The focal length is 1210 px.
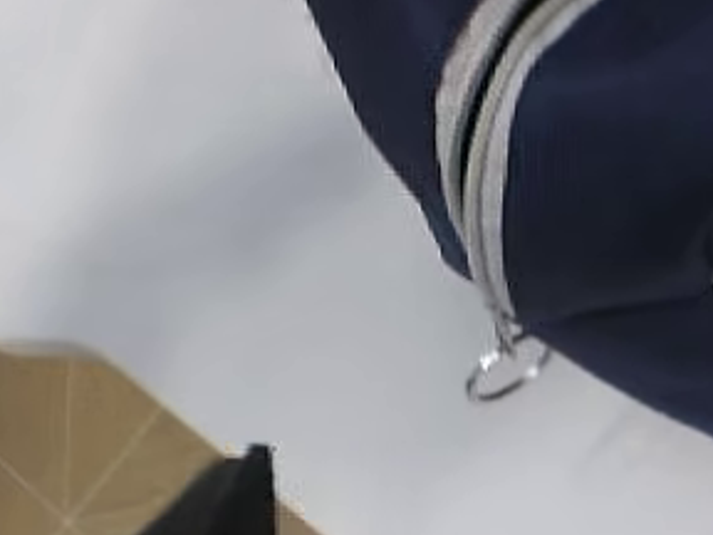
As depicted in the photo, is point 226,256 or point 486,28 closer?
point 486,28

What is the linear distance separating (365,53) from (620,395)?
169 millimetres

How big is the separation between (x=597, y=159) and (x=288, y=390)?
211 mm

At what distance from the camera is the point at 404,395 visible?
1.338ft

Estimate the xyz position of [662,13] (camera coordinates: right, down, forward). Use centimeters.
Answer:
(5.6, -4.7, 22.0)

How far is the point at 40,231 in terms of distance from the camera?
477mm

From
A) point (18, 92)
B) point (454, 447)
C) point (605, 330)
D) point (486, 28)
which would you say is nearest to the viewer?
point (486, 28)

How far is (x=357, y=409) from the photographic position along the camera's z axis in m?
0.411

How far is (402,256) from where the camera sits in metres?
0.427

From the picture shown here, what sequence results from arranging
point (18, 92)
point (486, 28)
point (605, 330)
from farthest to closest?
point (18, 92)
point (605, 330)
point (486, 28)

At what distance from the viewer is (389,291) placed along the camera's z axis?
1.390ft

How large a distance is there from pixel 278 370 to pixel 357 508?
58 millimetres

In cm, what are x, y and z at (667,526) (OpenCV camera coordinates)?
(9.5, 7.9, 36.4)

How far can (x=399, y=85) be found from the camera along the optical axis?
259 millimetres

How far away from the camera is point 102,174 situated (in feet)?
1.568

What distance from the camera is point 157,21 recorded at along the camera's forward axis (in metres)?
0.499

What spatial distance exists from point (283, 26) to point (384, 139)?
0.689 feet

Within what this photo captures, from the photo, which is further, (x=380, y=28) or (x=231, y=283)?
(x=231, y=283)

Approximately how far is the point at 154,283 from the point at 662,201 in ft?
0.835

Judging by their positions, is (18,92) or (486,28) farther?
(18,92)

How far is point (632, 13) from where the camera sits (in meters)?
0.223

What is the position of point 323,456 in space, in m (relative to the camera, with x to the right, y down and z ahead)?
(-0.011, 0.063, 0.408)

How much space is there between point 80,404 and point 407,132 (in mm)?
1032
